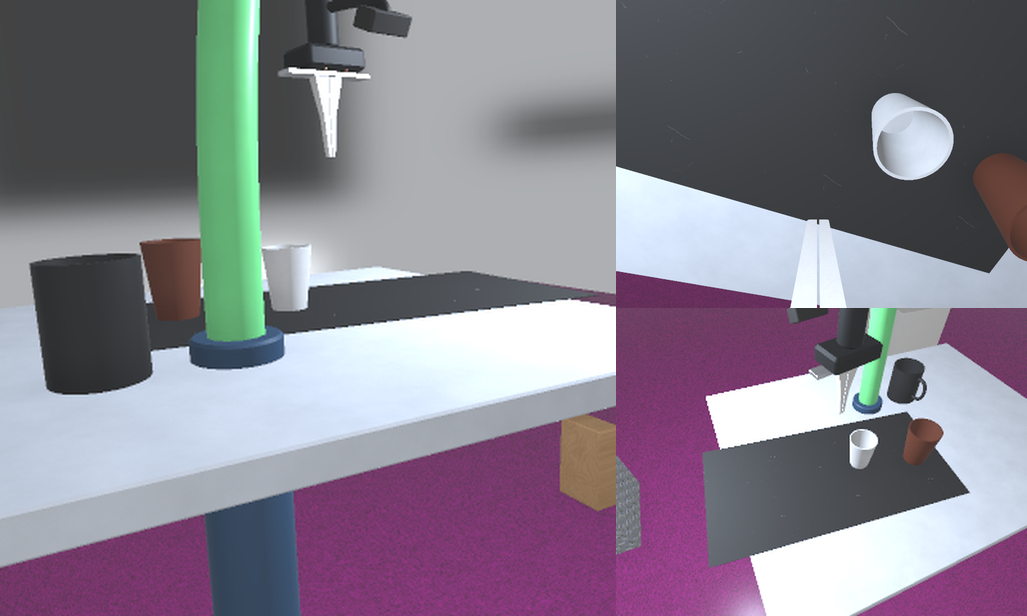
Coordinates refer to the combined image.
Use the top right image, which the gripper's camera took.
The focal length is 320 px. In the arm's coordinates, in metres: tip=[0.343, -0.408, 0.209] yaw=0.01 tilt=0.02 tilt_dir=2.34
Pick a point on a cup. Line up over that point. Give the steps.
Cup: pixel (909, 137)
Where the gripper would land: (820, 109)
Error right in the picture: about 0.091 m
Error up in the picture: about -0.023 m
Picture right, in the arm's axes = (cos(yaw), sin(yaw)) = (cos(0.01), sin(0.01)) = (1.000, 0.010)
Picture up, in the arm's axes = (-sin(yaw), cos(yaw)) = (-0.010, 1.000)
Move = error right * picture right + error up * picture up = 0.091 * (1.000, 0.010) + (-0.023) * (-0.010, 1.000) = (0.091, -0.022) m
New position = tip + move = (0.343, -0.408) + (0.091, -0.022) = (0.434, -0.430) m
Distance to move = sqrt(0.091^2 + (-0.022)^2) = 0.094 m
Lined up before moving (within 0.02 m)? 0.094 >= 0.02, so no
